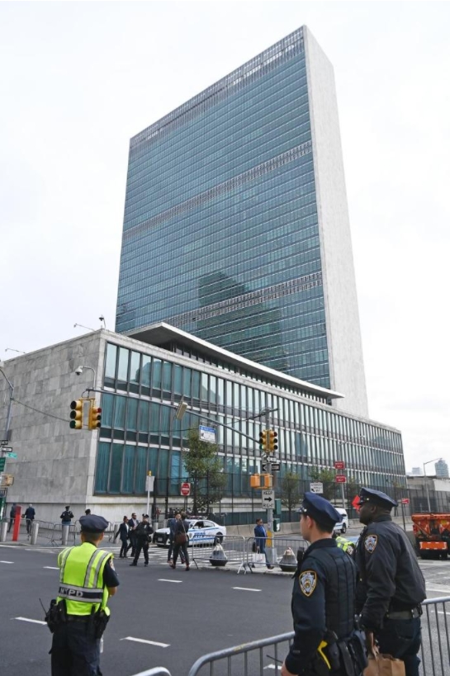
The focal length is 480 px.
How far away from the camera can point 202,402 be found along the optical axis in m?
43.6

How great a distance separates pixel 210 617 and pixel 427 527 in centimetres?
1562

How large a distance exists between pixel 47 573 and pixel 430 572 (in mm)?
12786

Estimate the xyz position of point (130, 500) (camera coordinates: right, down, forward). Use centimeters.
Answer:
(-678, 1162, 3444)

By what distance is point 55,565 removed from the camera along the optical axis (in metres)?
16.6

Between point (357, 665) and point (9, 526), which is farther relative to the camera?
point (9, 526)

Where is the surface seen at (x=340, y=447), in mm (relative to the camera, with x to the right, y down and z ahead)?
(15650, 14867, 65250)

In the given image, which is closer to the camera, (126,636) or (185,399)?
(126,636)

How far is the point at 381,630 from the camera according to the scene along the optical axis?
4.07 meters

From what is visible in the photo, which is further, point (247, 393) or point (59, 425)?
point (247, 393)

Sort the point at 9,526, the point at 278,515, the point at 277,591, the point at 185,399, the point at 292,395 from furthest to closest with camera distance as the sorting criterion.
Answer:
the point at 292,395 → the point at 185,399 → the point at 9,526 → the point at 278,515 → the point at 277,591

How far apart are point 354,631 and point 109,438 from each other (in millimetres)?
32582

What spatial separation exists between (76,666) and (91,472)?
29608 mm

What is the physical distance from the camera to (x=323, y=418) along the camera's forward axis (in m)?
63.1

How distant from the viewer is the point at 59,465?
34094 millimetres

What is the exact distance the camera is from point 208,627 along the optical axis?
27.4 ft

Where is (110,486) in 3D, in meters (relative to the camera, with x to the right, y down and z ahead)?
(-7.92, 10.25, 33.25)

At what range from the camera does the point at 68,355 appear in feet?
119

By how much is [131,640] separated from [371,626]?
5.27m

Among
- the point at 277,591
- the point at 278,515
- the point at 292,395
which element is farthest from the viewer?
the point at 292,395

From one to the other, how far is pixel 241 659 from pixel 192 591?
23.9 ft

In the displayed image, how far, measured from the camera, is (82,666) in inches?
162

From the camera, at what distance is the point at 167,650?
701 cm
